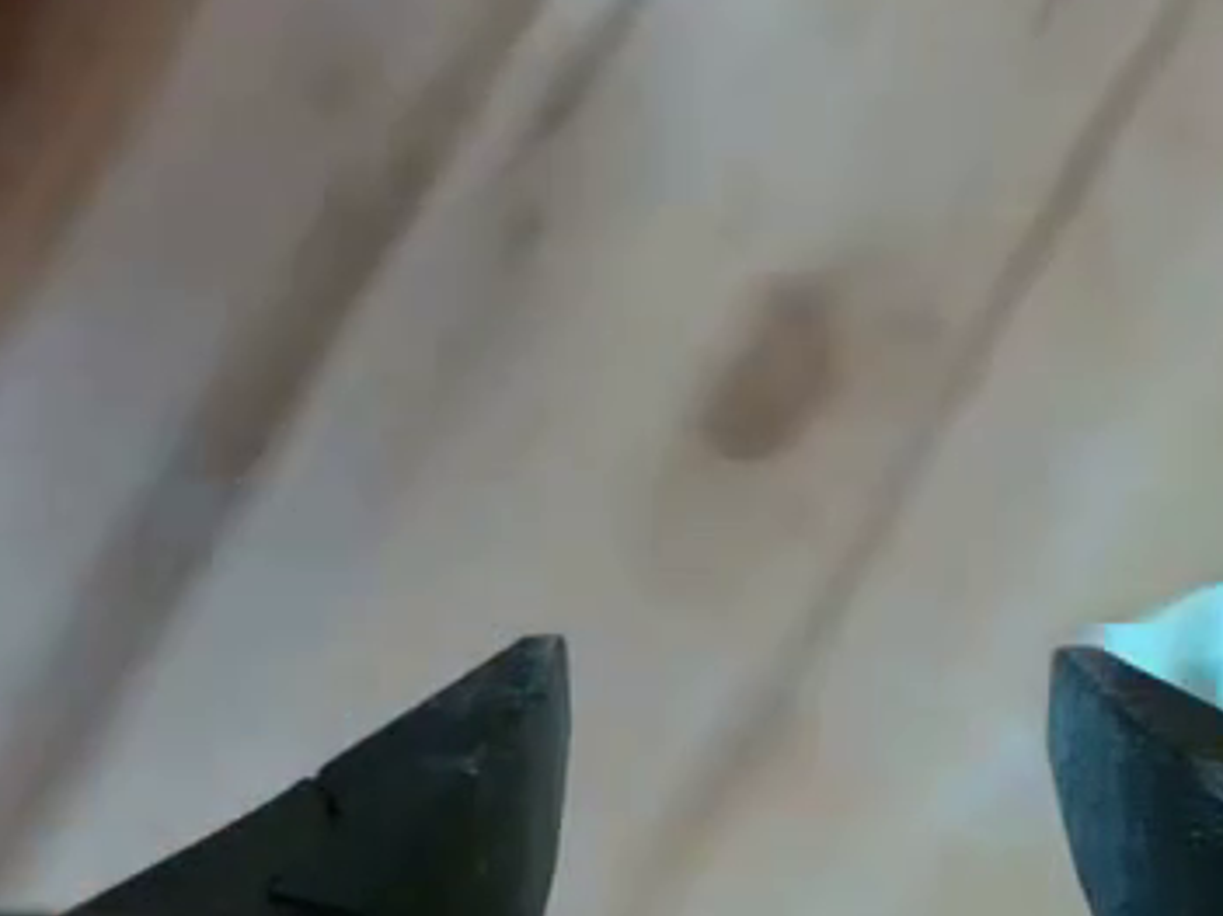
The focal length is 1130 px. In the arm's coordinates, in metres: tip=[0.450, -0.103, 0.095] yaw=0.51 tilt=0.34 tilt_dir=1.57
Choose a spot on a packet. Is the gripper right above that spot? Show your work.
Packet: at (1210, 639)
Where the gripper would land: (696, 591)
Error right in the picture: about 0.097 m
Error up in the picture: about -0.011 m
Picture right, in the arm's axes = (cos(yaw), sin(yaw)) = (cos(0.51), sin(0.51)) = (0.873, 0.488)
Picture up, in the arm's axes = (-sin(yaw), cos(yaw)) = (-0.488, 0.873)
Move = error right * picture right + error up * picture up = 0.097 * (0.873, 0.488) + (-0.011) * (-0.488, 0.873) = (0.090, 0.038) m
Target = tip + move = (0.450, -0.103) + (0.090, 0.038) = (0.540, -0.065) m
Distance to move = sqrt(0.090^2 + 0.038^2) = 0.098 m
Lined up (within 0.02 m)? 0.098 >= 0.02, so no
